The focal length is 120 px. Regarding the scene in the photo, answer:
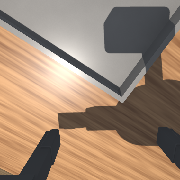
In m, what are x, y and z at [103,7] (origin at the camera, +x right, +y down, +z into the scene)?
(0.011, -0.072, 0.104)

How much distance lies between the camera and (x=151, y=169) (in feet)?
0.507

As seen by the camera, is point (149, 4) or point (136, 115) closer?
point (149, 4)

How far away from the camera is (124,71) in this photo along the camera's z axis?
11.8 cm

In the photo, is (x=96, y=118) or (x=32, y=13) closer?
(x=32, y=13)

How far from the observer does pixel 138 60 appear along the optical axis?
115 mm

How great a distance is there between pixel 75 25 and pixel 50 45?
0.030 meters

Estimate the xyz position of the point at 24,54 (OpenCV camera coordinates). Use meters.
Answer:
(-0.066, -0.036, 0.118)

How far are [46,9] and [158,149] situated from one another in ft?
0.640

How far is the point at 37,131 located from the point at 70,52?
10.0 cm

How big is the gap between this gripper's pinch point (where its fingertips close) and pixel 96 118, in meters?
0.028

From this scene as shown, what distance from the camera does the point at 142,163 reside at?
0.499 ft

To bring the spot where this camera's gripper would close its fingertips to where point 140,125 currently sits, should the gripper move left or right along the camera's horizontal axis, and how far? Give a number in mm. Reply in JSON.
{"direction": "right", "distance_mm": 42}

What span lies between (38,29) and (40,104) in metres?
0.076

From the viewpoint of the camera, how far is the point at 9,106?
0.133 meters

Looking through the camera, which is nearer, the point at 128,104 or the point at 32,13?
the point at 32,13

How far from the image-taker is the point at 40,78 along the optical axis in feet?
0.406

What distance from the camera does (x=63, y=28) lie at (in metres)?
0.108

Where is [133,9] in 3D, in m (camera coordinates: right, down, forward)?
(0.038, -0.071, 0.104)

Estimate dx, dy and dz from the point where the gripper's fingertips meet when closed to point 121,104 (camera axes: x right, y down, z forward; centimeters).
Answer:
(1.8, -2.7, 1.9)

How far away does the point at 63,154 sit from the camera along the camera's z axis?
14.9cm

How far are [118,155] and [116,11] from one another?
160mm

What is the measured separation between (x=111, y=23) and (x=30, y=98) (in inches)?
4.44

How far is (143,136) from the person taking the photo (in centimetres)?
14.1
